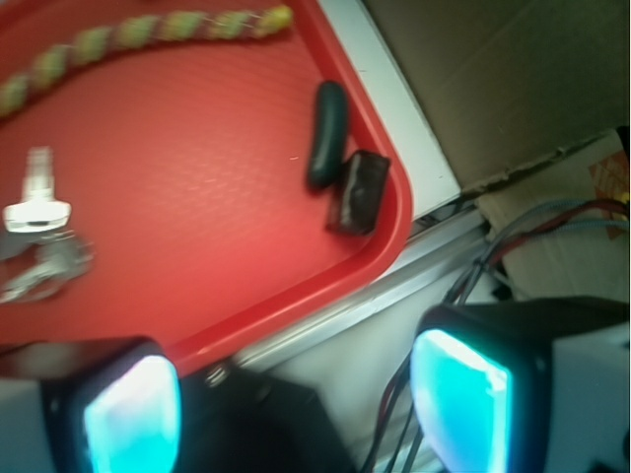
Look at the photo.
- What is the distance between the box @ (356, 192) and point (23, 33), measured point to point? If something is missing from the image, reply can't see it.
- 25.8 centimetres
- Point (337, 79) and point (447, 270): distance?
- 15.7 centimetres
- What's the range from the camera to point (107, 312)?
- 20.4 centimetres
